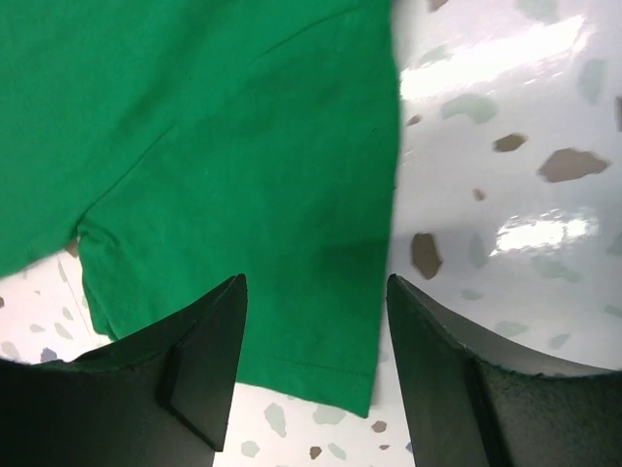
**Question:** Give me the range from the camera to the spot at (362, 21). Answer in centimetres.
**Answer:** about 14.2 centimetres

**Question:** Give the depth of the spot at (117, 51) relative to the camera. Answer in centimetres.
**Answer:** about 17.9 centimetres

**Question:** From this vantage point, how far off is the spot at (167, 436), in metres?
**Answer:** about 0.074 metres

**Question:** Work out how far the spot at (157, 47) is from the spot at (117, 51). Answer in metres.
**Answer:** about 0.023 metres

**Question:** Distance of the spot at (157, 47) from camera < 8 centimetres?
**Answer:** no

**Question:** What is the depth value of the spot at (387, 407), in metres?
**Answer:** about 0.186 metres

